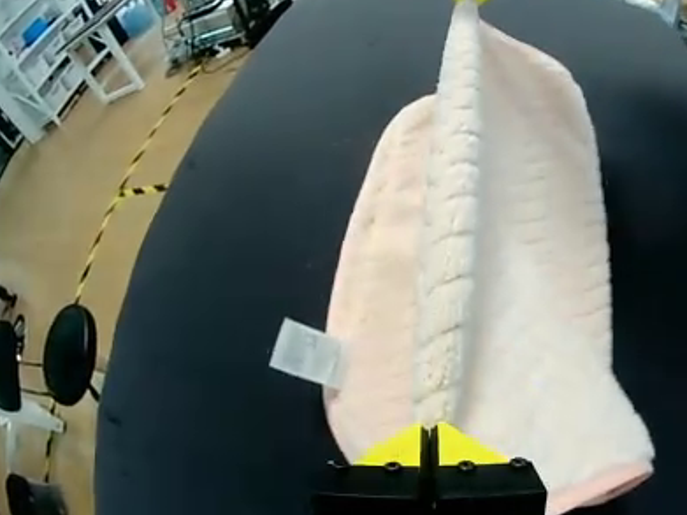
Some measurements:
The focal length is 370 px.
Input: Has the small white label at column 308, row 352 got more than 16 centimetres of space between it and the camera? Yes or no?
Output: yes
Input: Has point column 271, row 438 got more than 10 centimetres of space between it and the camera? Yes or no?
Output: yes
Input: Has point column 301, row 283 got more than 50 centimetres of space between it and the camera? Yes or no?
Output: no
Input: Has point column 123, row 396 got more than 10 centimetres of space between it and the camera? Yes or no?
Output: yes
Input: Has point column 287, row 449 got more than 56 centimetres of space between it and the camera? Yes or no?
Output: no
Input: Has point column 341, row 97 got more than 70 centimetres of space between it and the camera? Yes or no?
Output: no
